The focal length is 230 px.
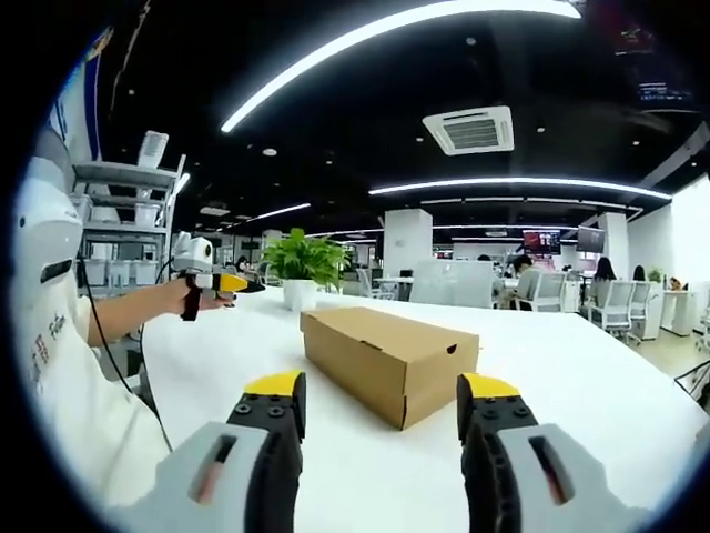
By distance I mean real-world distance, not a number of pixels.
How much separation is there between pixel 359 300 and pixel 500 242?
4944 mm

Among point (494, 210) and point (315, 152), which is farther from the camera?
point (494, 210)

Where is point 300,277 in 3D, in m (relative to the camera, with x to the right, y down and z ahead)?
(-0.289, 0.028, 0.890)

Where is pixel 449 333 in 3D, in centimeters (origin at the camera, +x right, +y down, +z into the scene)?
(11.4, 9.5, 32.8)

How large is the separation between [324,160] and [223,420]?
12.458 ft

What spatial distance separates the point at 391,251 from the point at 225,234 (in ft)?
13.726

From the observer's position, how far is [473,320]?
0.803 m

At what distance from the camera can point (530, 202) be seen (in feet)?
14.355

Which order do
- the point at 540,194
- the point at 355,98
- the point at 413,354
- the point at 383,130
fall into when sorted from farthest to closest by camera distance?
the point at 540,194 → the point at 383,130 → the point at 355,98 → the point at 413,354

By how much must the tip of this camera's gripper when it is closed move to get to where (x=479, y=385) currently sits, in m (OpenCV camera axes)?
(0.035, -0.005, -0.043)

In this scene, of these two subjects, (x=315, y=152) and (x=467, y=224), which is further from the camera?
(x=467, y=224)

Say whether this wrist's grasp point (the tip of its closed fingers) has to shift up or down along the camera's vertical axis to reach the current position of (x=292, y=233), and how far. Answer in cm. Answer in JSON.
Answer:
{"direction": "up", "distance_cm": 19.7}

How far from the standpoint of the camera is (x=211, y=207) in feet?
15.339

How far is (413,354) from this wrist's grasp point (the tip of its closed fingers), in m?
0.122

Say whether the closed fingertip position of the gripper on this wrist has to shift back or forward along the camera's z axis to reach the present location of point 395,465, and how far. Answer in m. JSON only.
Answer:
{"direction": "forward", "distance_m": 0.039}

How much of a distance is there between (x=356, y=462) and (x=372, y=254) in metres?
5.219

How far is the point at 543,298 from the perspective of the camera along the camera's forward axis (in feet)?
6.872

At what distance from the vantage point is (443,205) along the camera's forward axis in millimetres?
5325

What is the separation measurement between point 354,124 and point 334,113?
0.324 meters

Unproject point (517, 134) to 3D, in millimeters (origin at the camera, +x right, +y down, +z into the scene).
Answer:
(1854, -1737, 2209)

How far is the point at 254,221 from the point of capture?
16.869 ft

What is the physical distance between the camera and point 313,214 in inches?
211.35

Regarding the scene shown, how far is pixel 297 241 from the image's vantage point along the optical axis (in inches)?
34.58

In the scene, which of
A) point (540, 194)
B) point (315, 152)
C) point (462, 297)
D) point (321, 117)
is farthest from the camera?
point (540, 194)

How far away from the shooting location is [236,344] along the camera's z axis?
46.5cm

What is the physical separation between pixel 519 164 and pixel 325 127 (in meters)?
2.979

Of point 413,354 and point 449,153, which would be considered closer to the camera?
point 413,354
